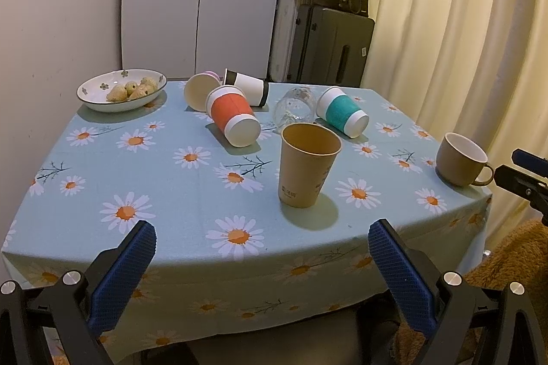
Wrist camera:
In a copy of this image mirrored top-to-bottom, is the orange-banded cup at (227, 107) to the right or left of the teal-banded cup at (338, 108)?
left
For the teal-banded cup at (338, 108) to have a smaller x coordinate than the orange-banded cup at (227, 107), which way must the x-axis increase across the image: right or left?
left
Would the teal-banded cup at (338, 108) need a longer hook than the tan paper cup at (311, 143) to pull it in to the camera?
yes
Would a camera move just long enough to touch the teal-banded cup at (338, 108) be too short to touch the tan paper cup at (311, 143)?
no
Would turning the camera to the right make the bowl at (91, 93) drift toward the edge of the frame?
yes
